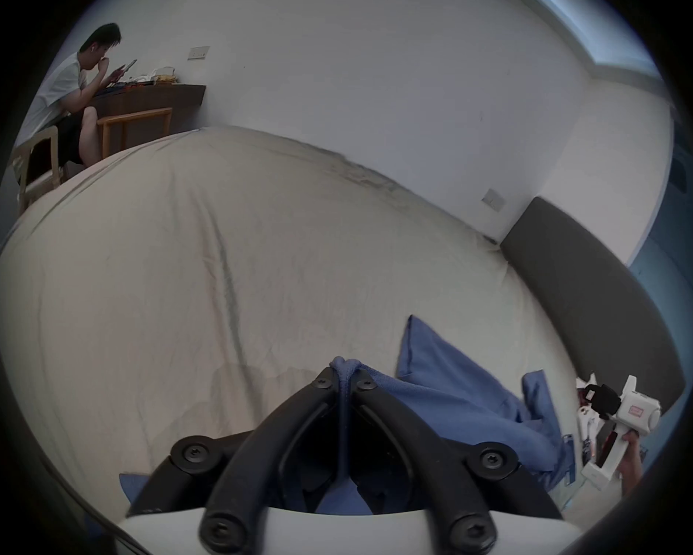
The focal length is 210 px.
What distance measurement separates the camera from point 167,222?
26.3 centimetres

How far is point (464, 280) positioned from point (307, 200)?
0.49 m

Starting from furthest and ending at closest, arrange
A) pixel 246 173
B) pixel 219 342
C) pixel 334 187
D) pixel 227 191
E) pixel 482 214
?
1. pixel 482 214
2. pixel 334 187
3. pixel 246 173
4. pixel 227 191
5. pixel 219 342

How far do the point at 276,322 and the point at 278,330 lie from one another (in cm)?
1.1

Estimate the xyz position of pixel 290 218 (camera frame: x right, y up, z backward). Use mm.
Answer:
(-116, 120, -410)

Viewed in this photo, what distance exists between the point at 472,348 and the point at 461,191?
1119 millimetres

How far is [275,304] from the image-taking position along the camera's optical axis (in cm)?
25.5

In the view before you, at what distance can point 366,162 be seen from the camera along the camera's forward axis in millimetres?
1079

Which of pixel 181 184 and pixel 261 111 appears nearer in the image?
pixel 181 184

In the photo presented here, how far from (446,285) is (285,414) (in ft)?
1.61

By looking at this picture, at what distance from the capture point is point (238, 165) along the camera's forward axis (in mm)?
516

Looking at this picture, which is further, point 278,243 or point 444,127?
point 444,127

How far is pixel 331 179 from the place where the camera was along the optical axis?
704 mm

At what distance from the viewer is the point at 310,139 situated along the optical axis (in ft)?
3.33

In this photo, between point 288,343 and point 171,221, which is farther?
point 171,221

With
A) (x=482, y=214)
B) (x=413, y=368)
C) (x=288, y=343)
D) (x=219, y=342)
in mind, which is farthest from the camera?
(x=482, y=214)

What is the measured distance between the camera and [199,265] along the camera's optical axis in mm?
242

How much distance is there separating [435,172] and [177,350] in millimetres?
1332

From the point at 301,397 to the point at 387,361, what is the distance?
0.20m

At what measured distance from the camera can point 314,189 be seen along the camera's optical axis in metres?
0.57

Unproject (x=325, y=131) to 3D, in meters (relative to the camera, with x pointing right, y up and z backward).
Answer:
(-0.117, 0.813, -0.981)

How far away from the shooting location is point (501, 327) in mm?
448

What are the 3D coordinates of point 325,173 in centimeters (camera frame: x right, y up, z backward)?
(-8.0, 39.9, -73.8)
